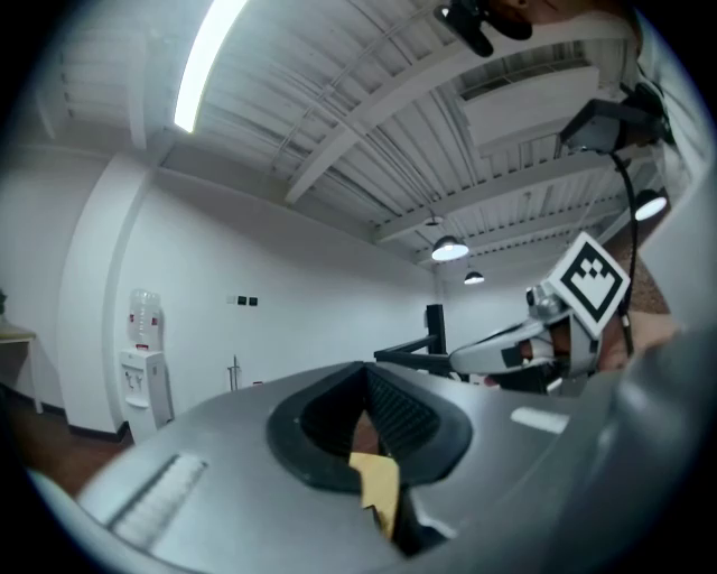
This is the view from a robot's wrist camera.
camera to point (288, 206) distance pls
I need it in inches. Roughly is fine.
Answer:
About 75 in
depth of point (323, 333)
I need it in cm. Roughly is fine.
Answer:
About 207 cm
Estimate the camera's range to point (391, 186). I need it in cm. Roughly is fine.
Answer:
About 206 cm
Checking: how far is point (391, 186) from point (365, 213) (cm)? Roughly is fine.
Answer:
About 70 cm
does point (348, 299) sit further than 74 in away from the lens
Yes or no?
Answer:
Yes
